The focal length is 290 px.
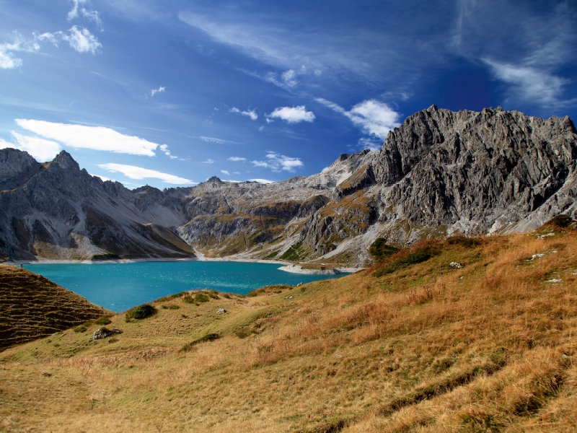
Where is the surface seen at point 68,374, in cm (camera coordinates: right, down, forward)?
(-1655, 1193, 2167)

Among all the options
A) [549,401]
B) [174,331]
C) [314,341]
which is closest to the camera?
[549,401]

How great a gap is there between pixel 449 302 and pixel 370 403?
8.17m

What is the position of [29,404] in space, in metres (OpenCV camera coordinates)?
(-13.94, 10.13, 15.51)

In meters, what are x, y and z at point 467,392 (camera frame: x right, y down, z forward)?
(4.73, 4.68, 7.63)

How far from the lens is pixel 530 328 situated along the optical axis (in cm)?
982

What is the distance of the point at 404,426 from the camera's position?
7.21 meters

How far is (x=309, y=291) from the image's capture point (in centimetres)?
3559

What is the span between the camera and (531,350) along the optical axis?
8547 mm

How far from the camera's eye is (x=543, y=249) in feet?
60.5

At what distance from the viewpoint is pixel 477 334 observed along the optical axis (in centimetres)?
1068

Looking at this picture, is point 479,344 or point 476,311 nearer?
point 479,344

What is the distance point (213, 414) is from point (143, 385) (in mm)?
9091

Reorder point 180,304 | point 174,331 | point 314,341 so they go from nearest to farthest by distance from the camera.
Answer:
1. point 314,341
2. point 174,331
3. point 180,304

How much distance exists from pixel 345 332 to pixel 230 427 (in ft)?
25.0

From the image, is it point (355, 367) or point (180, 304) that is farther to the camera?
point (180, 304)

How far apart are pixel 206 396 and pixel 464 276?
57.3 ft

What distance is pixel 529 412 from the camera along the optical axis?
630 centimetres

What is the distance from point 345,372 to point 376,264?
18.4m

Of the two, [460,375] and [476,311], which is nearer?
[460,375]

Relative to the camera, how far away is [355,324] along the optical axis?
1648 centimetres

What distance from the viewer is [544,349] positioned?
26.9 feet

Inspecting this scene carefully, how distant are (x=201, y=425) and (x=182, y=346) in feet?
52.9
